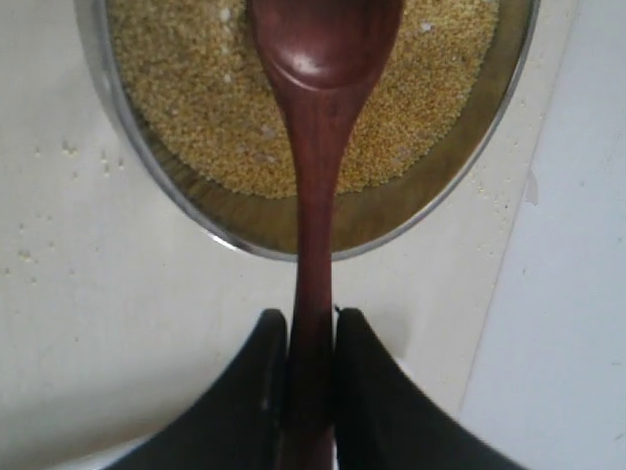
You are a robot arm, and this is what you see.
The camera's distance to the fine yellow millet at (186, 94) comes out to 12.5 centimetres.
The camera's distance to the small dark reddish-brown wooden spoon at (314, 195) comes out to 10.7 centimetres.
The camera's distance to the spot at (108, 386) comes out to 20.2 centimetres.
The camera's distance to the spot at (520, 413) comes out to 37.8 centimetres.
The camera's distance to the spot at (167, 103) comes out to 12.3 centimetres.
The camera's distance to the spot at (148, 384) comes out to 21.3 centimetres.
The segment joining the fine yellow millet at (186, 94) and the small dark reddish-brown wooden spoon at (314, 195) has a length of 4.6 centimetres.
